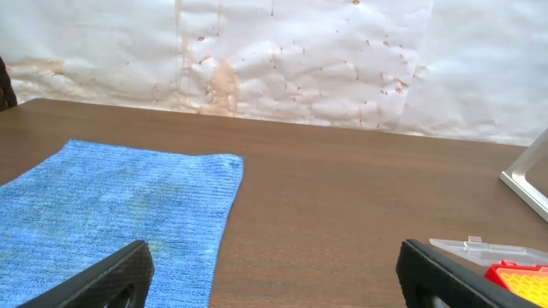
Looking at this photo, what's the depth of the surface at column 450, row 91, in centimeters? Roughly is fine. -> About 58 cm.
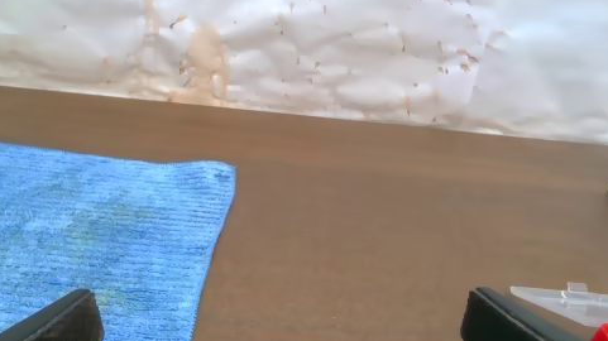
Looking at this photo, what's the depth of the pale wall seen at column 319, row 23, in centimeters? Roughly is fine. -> About 57 cm.
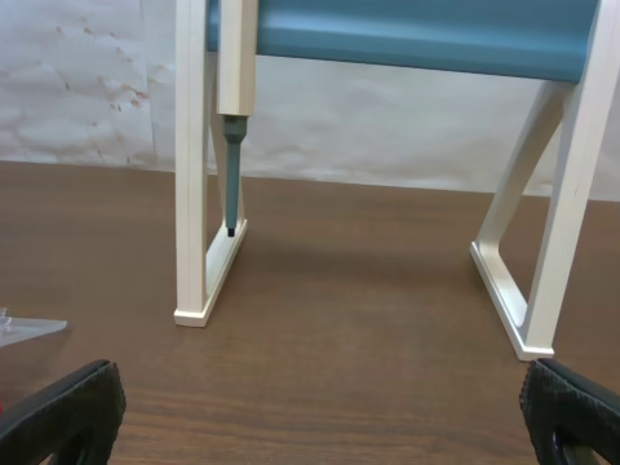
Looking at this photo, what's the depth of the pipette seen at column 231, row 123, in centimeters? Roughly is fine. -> About 29 cm.
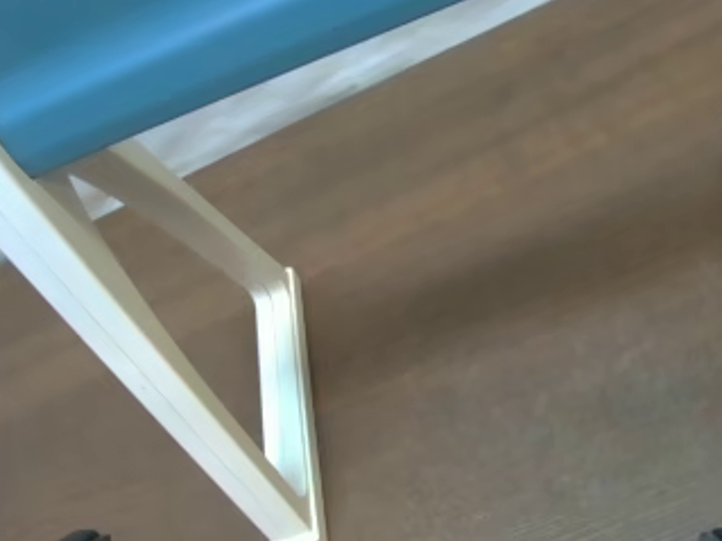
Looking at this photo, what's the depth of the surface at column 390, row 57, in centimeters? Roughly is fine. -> About 53 cm.
